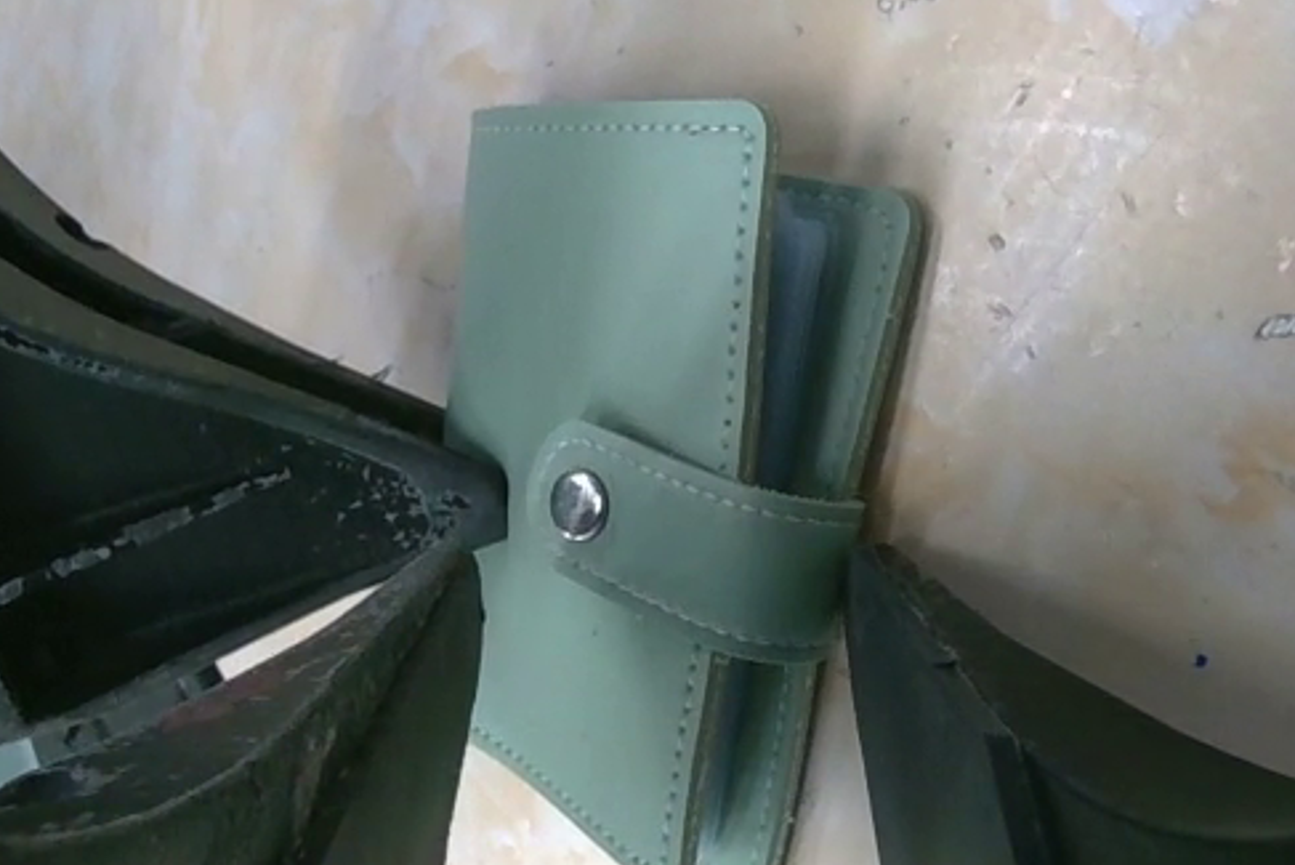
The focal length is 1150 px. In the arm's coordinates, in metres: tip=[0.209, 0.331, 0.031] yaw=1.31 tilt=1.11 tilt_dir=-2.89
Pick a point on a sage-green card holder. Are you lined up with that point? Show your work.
Sage-green card holder: pixel (663, 570)
Spot straight below the gripper: (677, 564)
Offset right in the picture: about -0.003 m
Offset up in the picture: about -0.002 m
Picture right, in the arm's axes = (cos(yaw), sin(yaw)) = (cos(1.31), sin(1.31)) = (0.258, 0.966)
Picture up, in the arm's axes = (-sin(yaw), cos(yaw)) = (-0.966, 0.258)
Move = offset right * picture right + offset up * picture up = -0.003 * (0.258, 0.966) + (-0.002) * (-0.966, 0.258) = (0.001, -0.003) m
Goal = tip + move = (0.209, 0.331) + (0.001, -0.003) = (0.210, 0.328) m
Distance to move = sqrt(0.001^2 + (-0.003)^2) = 0.003 m
Lined up (within 0.02 m)? 0.003 < 0.02, so yes
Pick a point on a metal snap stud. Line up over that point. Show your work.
Metal snap stud: pixel (578, 493)
Spot straight below the gripper: (677, 564)
Offset right in the picture: about -0.017 m
Offset up in the picture: about 0.008 m
Picture right, in the arm's axes = (cos(yaw), sin(yaw)) = (cos(1.31), sin(1.31)) = (0.258, 0.966)
Picture up, in the arm's axes = (-sin(yaw), cos(yaw)) = (-0.966, 0.258)
Move = offset right * picture right + offset up * picture up = -0.017 * (0.258, 0.966) + 0.008 * (-0.966, 0.258) = (-0.012, -0.014) m
Goal = tip + move = (0.209, 0.331) + (-0.012, -0.014) = (0.197, 0.317) m
Distance to move = sqrt((-0.012)^2 + (-0.014)^2) = 0.018 m
Lined up before moving (within 0.02 m)? 0.018 < 0.02, so yes
